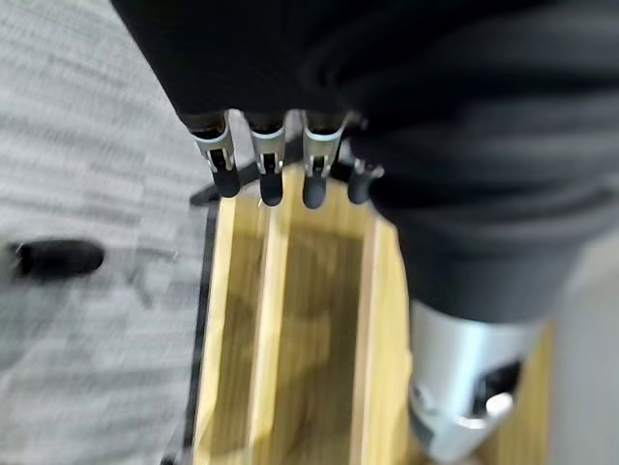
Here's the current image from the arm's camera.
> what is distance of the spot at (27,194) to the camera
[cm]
It's 49.2 centimeters away.
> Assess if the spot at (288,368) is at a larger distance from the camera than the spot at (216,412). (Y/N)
N.
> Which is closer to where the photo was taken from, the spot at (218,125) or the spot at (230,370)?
The spot at (218,125) is nearer the lens.
